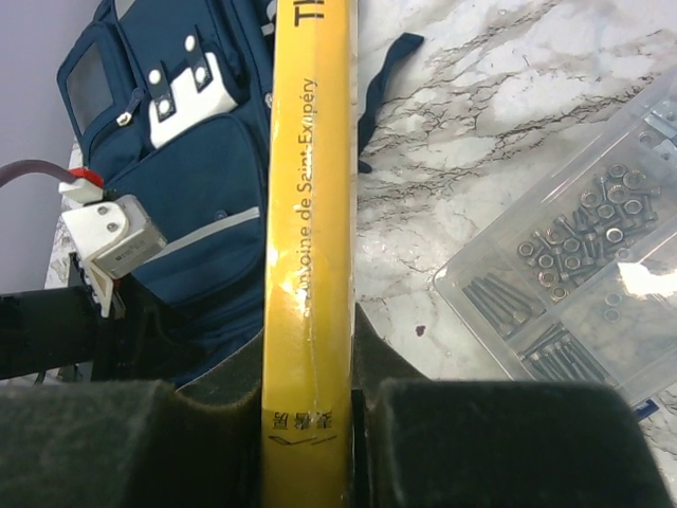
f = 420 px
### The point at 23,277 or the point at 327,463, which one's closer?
Should be the point at 327,463.

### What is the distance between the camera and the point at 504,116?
Roughly 331 mm.

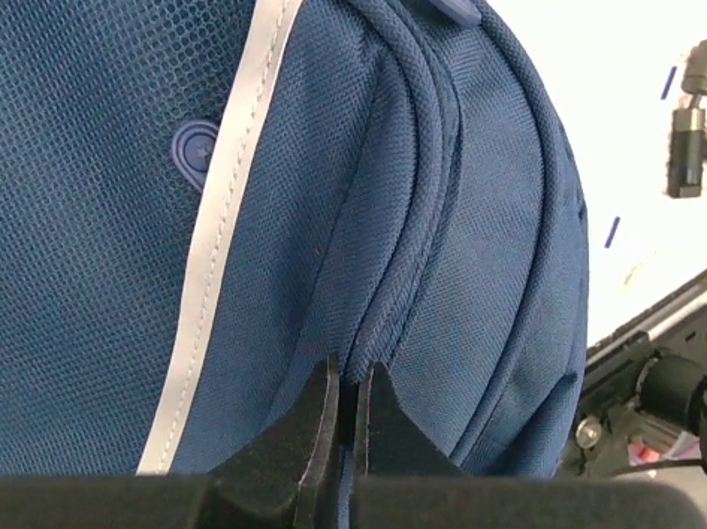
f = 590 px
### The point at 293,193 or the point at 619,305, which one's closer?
Should be the point at 293,193.

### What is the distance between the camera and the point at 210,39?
Roughly 136 mm.

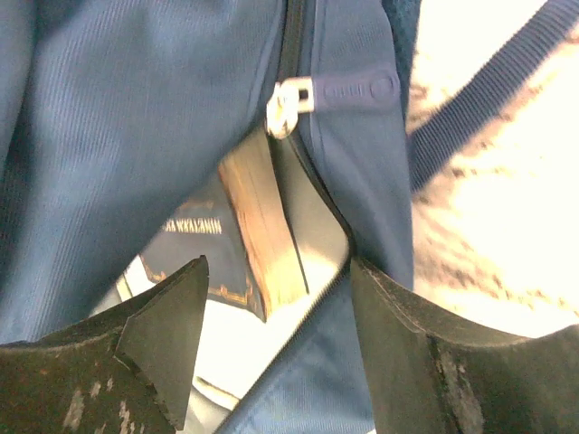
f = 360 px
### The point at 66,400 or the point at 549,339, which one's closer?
Should be the point at 549,339.

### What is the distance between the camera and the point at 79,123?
Roughly 112 mm.

